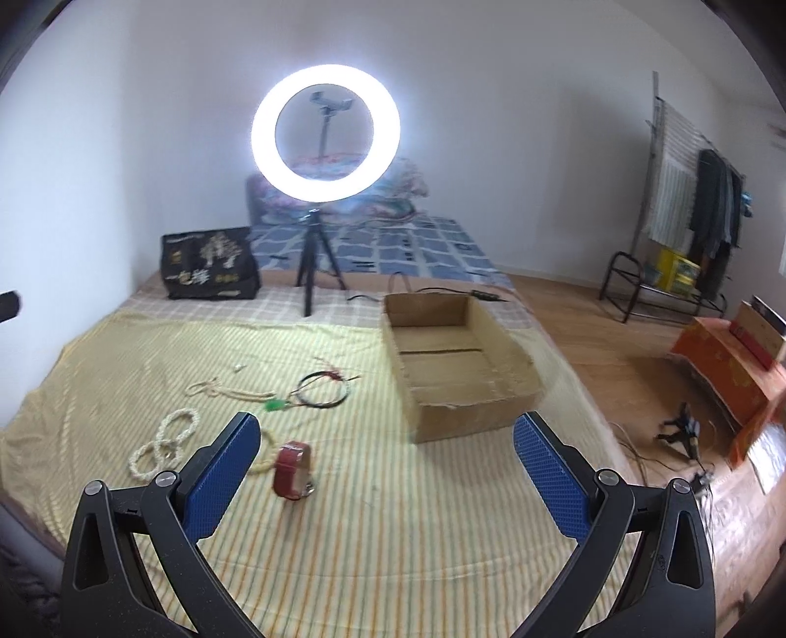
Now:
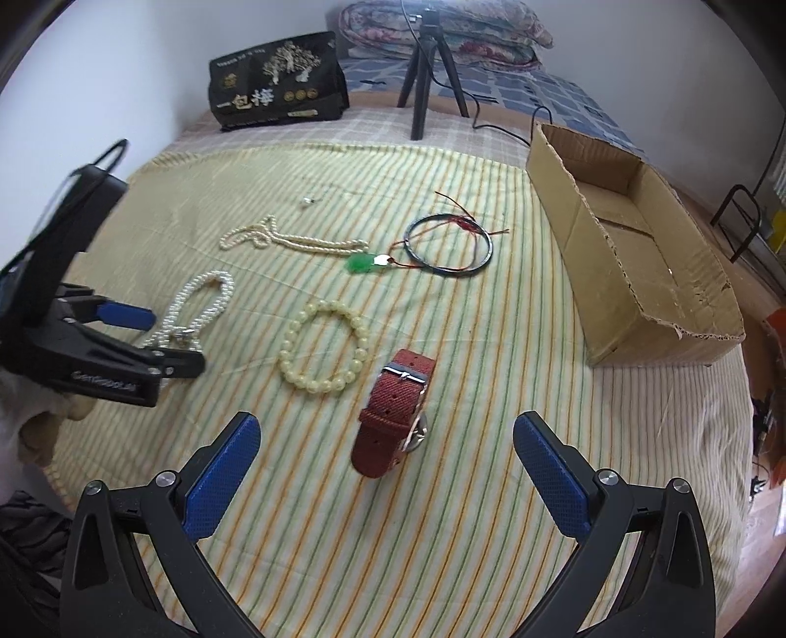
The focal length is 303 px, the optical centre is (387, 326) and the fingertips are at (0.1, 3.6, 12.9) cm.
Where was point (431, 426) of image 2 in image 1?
[316, 482]
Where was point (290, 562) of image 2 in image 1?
[246, 561]
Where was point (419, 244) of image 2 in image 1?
[305, 391]
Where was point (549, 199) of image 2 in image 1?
[389, 349]
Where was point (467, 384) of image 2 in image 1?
[335, 460]
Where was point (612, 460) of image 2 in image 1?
[439, 491]
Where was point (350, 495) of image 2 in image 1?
[277, 519]
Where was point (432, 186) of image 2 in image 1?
[314, 353]
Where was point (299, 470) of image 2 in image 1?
[248, 510]
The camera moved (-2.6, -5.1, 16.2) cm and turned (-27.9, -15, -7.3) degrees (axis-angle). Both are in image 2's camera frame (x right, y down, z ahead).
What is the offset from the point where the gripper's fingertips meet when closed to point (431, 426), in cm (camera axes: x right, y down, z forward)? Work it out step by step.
Match in image 1: (316, 482)
Lens distortion: too large to triangulate
Depth by eye ~ 16.0 cm
Right of the camera ~ 2.4 cm
Down from the camera ~ 5.5 cm
From the fingertips = (right, down, depth) - fingertips = (2.4, 5.5, 16.0) - (0.1, 3.6, 12.9) = (2.3, 1.9, 3.1) cm
Between the fingers? no
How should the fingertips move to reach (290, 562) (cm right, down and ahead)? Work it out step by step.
Match in image 1: (246, 561)
Lens distortion: too large to triangulate
Depth by eye ~ 11.9 cm
Right of the camera ~ -5.2 cm
Down from the camera ~ 12.6 cm
From the fingertips = (right, down, depth) - fingertips = (-5.2, 12.6, 11.9) - (0.1, 3.6, 12.9) = (-5.3, 9.0, -1.0) cm
Between the fingers? no
